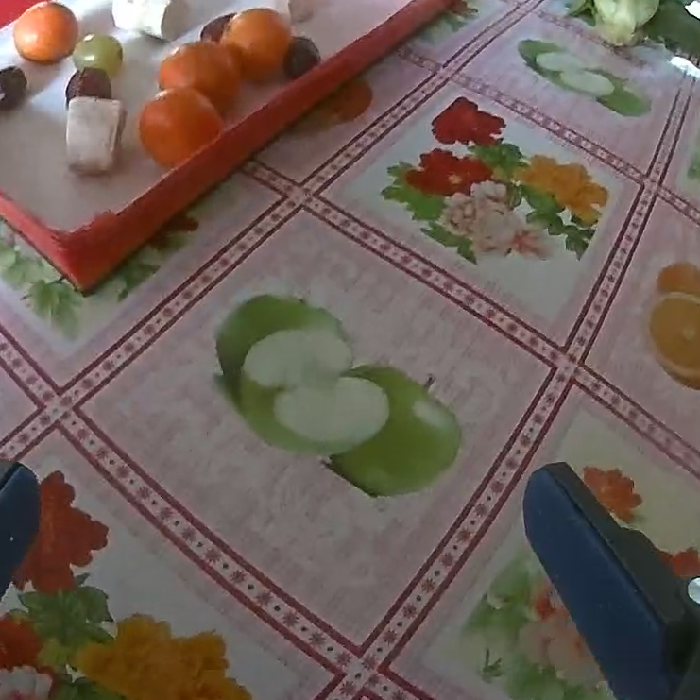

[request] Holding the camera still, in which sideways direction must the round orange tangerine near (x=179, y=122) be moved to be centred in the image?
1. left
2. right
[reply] 2. right
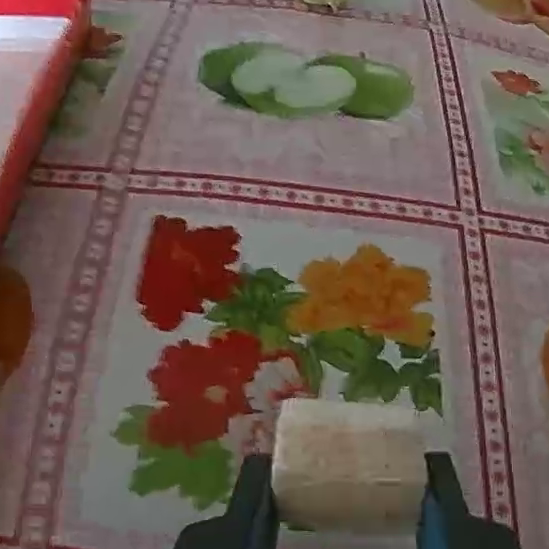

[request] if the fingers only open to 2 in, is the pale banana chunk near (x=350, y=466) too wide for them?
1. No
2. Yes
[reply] 1. No
